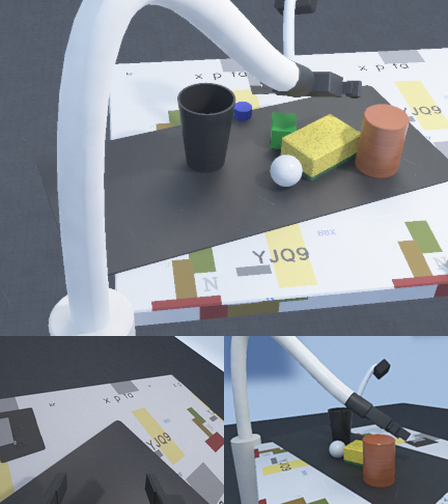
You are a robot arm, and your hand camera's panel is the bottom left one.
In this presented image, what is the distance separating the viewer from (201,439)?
32.7cm

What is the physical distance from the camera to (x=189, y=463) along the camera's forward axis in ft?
0.887

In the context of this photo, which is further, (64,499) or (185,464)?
(185,464)

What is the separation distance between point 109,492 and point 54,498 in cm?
9.4

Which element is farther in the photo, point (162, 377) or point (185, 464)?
point (162, 377)

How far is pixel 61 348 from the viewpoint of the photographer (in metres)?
1.757

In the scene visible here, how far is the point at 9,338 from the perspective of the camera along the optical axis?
5.104 ft

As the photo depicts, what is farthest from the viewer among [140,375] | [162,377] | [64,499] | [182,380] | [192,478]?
[182,380]

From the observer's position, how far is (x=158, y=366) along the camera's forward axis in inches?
93.14

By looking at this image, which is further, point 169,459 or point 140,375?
point 140,375

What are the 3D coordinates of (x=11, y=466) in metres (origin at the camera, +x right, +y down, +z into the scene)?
(-0.131, 0.060, 0.175)

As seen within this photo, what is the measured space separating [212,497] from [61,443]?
28.0 cm

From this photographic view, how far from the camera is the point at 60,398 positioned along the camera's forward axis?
0.885 ft

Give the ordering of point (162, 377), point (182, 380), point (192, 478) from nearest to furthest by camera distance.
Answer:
1. point (192, 478)
2. point (162, 377)
3. point (182, 380)

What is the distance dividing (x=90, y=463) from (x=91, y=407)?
0.118m

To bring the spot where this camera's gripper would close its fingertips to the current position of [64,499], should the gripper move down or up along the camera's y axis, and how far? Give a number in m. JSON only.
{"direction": "down", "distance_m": 0.034}

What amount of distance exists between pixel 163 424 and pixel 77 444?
0.206 meters

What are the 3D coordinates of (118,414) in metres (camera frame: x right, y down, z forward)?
(0.015, -0.011, 0.292)

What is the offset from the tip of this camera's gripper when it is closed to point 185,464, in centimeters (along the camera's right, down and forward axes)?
(14.9, 2.3, 12.0)

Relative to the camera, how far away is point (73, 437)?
8.93 inches

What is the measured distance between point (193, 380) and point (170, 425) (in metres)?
2.636

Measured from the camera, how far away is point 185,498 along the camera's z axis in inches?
8.60

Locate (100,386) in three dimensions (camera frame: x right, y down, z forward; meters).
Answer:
(-0.028, -0.084, 0.334)

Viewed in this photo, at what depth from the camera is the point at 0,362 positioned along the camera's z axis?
1.286 meters

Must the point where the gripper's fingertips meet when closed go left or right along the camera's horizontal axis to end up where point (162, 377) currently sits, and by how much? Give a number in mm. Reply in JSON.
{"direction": "right", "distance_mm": 181}

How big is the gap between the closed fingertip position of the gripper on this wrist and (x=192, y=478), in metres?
0.192

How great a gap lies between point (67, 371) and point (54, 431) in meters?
1.455
